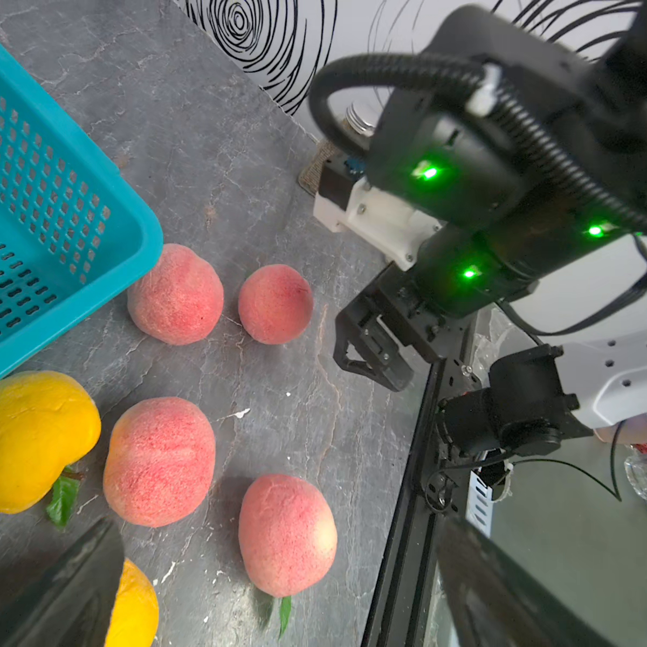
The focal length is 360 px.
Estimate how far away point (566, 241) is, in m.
0.172
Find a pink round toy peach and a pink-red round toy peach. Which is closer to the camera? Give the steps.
Pink round toy peach: pixel (277, 302), depth ≈ 32.4 cm
Pink-red round toy peach: pixel (288, 529), depth ≈ 24.8 cm
Compare the depths: 24.8 < 32.4
Closer: pink-red round toy peach
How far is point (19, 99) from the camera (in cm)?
23.4
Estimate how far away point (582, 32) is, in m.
0.413
